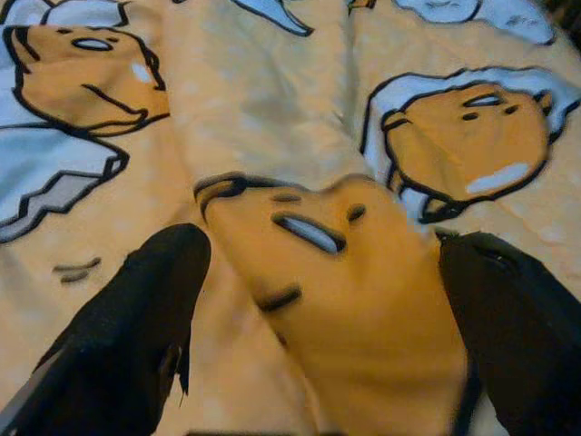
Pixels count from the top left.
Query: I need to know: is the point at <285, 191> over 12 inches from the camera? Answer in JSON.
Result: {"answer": false}
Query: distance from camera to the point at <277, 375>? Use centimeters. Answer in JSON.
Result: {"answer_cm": 19.7}
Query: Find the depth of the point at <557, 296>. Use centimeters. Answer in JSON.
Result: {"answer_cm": 6.9}
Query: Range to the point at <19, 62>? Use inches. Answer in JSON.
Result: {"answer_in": 12.1}
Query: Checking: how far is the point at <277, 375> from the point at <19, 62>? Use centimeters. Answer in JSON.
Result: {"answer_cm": 32.8}
